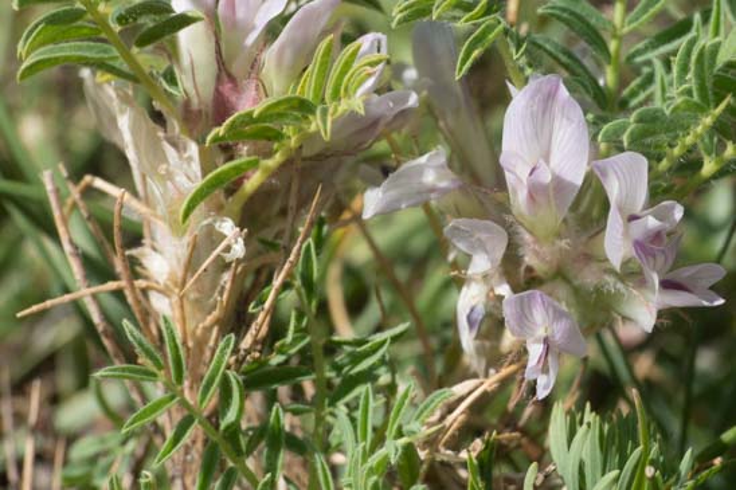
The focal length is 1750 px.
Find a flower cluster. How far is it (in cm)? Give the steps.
Location: (555, 234)
Edge pixels: (431, 153), (719, 304)
Span in the image = √((719 − 431)² + (304 − 153)²) = 325 px
Actual span ≈ 3.4 cm
Distance from the camera = focal length × actual span ÷ span in the image = 1750 × 3.4 ÷ 325 = 18.3 cm
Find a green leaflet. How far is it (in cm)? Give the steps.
Location: (73, 57)
Edge pixels: (23, 62), (117, 58)
Span in the image = √((117 − 23)² + (62 − 58)²) = 94 px
Actual span ≈ 1.0 cm
Distance from the camera = focal length × actual span ÷ span in the image = 1750 × 1.0 ÷ 94 = 18.6 cm
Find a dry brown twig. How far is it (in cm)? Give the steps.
Location: (79, 270)
Edge pixels: (43, 172), (117, 363)
Span in the image = √((117 − 43)² + (363 − 172)²) = 205 px
Actual span ≈ 2.4 cm
Distance from the camera = focal length × actual span ÷ span in the image = 1750 × 2.4 ÷ 205 = 20.5 cm
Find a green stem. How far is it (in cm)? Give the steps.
Location: (317, 368)
Edge pixels: (300, 285), (321, 450)
Span in the image = √((321 − 300)² + (450 − 285)²) = 166 px
Actual span ≈ 1.9 cm
Distance from the camera = focal length × actual span ÷ span in the image = 1750 × 1.9 ÷ 166 = 20.0 cm
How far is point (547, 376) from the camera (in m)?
0.182
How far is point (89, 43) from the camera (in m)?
0.189
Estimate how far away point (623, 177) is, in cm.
17.7
